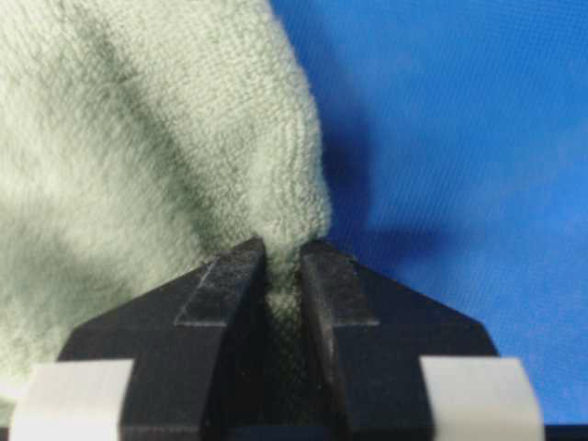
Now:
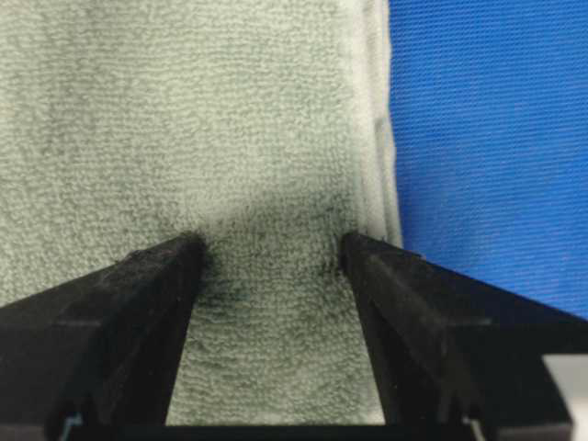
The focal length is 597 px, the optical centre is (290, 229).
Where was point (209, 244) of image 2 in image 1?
moved
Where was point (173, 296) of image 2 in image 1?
on the gripper
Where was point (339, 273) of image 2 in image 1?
moved
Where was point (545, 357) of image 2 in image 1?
on the gripper
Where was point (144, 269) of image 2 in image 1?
on the gripper
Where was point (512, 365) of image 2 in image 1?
on the gripper
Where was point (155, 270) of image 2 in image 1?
on the gripper
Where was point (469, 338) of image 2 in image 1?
on the gripper
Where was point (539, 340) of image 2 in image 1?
on the gripper
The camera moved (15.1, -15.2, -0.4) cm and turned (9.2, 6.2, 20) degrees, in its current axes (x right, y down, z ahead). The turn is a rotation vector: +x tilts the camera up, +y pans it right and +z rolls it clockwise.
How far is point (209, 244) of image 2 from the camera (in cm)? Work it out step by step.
Match in image 1: it moved, so can't triangulate
Estimated depth: about 15.4 cm
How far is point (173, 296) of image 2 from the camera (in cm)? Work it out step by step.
Match in image 1: it moves with the camera, so can't triangulate
Estimated depth: about 12.0 cm
